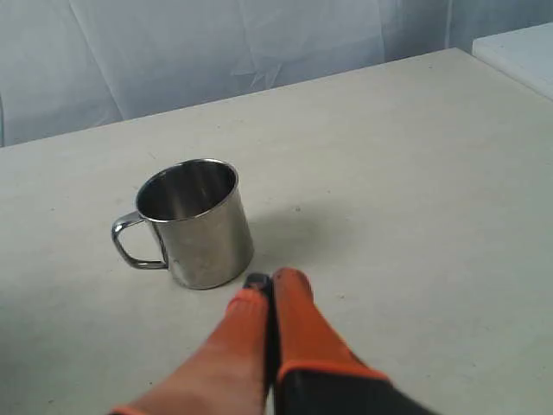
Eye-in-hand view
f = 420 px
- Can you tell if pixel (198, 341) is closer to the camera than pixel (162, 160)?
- yes
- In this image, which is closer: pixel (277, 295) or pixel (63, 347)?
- pixel (277, 295)
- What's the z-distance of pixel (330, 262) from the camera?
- 35.9 cm
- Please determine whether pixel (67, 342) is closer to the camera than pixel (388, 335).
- no
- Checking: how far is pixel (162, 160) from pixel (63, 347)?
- 27.4 cm
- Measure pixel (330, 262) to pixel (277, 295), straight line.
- 26.7 cm
